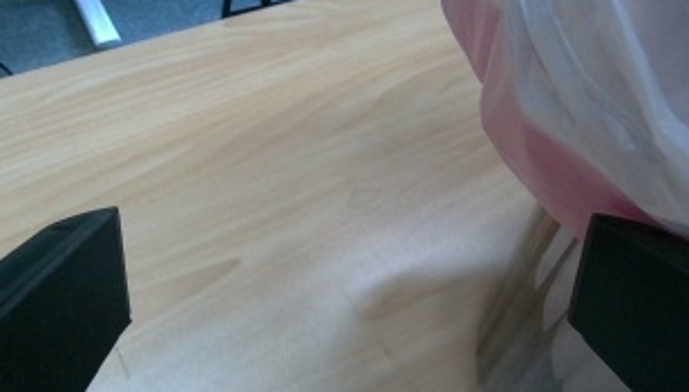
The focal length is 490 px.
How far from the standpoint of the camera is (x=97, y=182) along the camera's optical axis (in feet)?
0.793

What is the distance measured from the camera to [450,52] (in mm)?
351

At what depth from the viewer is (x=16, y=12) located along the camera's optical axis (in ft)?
4.634

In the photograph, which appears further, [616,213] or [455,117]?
[455,117]

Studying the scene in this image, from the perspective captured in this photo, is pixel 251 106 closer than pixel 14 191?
No

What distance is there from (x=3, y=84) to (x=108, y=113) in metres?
0.076

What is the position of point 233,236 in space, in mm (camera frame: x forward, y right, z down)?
(229, -54, 19)

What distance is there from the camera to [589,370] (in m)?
0.197

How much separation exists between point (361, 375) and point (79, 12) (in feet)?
5.226

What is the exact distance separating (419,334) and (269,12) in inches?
10.62

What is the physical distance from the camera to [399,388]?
190 mm

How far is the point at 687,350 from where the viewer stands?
0.075 m

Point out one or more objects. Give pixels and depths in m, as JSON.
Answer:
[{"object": "hanging bag", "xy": [636, 70], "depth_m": 0.086}]

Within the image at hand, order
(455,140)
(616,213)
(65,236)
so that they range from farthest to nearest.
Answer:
(455,140), (616,213), (65,236)

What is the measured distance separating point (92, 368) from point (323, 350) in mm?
132

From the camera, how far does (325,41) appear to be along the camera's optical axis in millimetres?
348

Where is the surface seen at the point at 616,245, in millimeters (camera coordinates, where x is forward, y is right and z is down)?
(88, 47, 9)

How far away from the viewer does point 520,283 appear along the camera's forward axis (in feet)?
0.751
